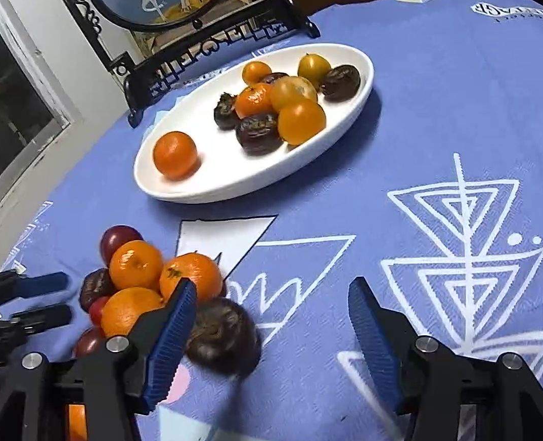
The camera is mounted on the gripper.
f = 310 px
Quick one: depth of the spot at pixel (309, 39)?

49 centimeters

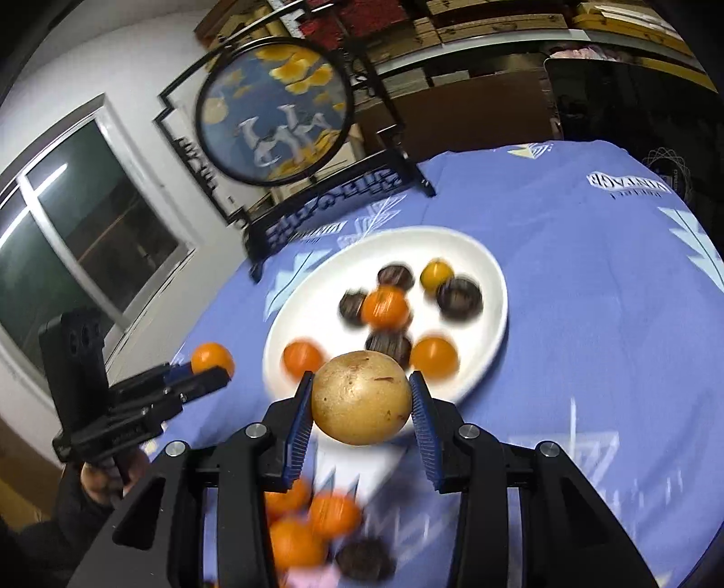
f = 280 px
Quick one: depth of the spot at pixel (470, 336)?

23 centimeters

